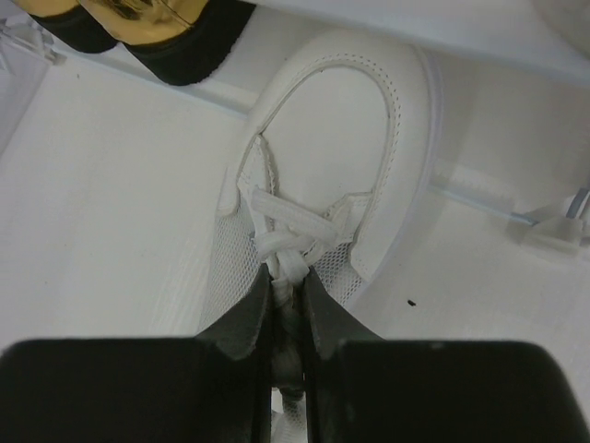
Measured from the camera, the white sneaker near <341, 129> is 13.9 centimeters away.
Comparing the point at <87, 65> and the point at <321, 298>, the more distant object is the point at <87, 65>.
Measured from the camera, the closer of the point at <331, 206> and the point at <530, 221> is the point at <331, 206>.
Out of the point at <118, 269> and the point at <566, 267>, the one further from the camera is the point at <118, 269>.
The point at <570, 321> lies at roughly 18.4 centimeters from the camera.
